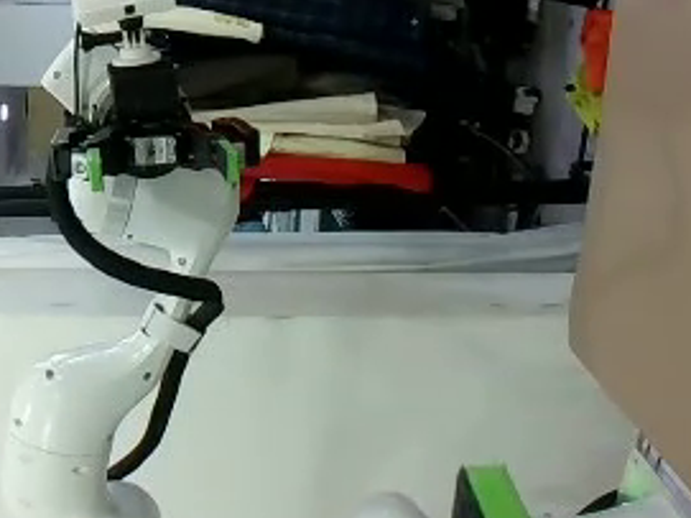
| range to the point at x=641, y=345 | 36.3 in |
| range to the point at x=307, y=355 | 79.4 in |
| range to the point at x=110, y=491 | 36.0 in |
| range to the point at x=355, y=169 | 79.7 in |
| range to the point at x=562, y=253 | 96.7 in |
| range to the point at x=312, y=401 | 81.1 in |
